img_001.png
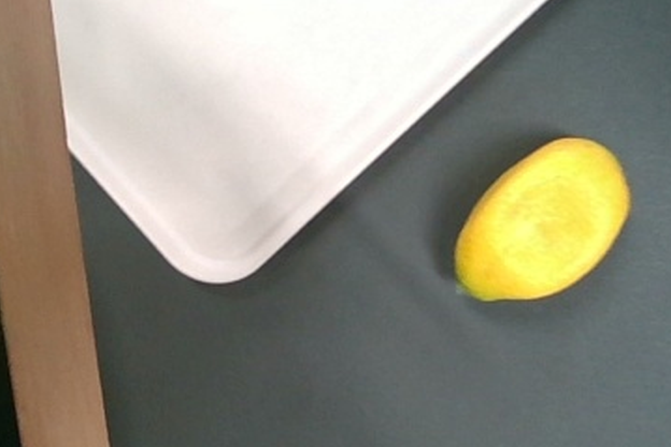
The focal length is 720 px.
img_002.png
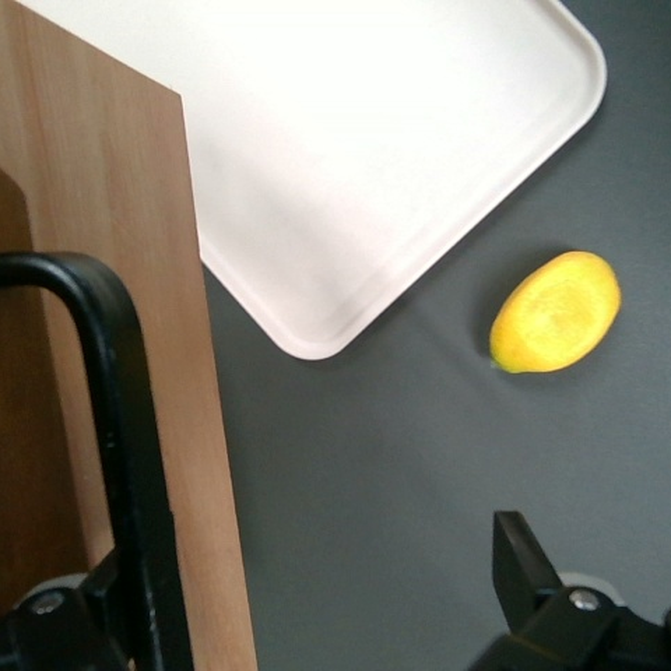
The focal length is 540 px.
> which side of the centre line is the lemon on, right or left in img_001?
Right.
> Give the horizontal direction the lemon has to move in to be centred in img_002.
Left.
